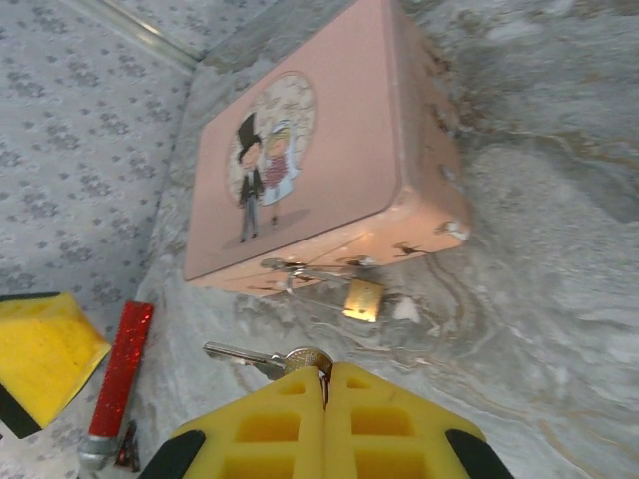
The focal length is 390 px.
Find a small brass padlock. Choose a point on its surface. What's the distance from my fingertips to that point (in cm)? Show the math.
Where the fingertips would meet: pixel (325, 387), depth: about 9.3 cm
Small brass padlock: pixel (362, 304), depth: about 29.2 cm
Forward = object depth - fingertip depth = 29.2 - 9.3 = 19.9 cm
Right of the fingertips: about 3.0 cm
Down from the fingertips: about 1.3 cm
Distance = sqrt(forward^2 + right^2 + down^2) = sqrt(19.9^2 + 3.0^2 + 1.3^2) = 20.2 cm
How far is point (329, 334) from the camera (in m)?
0.33
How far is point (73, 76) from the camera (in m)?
0.64
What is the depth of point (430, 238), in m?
0.25
